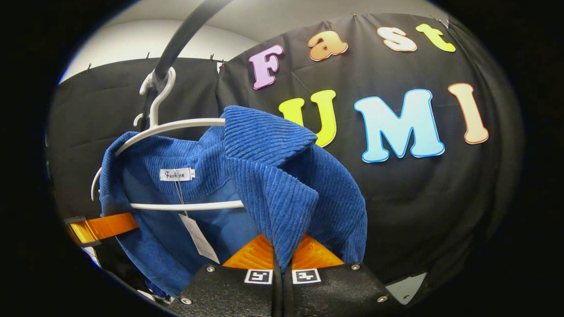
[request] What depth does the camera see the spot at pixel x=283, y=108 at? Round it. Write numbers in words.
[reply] eighty-four centimetres
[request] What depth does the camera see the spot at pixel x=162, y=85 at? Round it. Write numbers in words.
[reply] twelve centimetres
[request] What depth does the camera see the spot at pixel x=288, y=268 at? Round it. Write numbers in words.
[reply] eight centimetres
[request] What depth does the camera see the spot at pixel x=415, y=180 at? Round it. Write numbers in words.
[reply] forty-seven centimetres
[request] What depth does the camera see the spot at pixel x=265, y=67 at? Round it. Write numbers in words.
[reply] eighty-seven centimetres
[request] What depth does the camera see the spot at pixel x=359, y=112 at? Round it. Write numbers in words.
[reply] sixty-one centimetres
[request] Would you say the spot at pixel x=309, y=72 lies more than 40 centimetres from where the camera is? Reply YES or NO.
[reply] YES
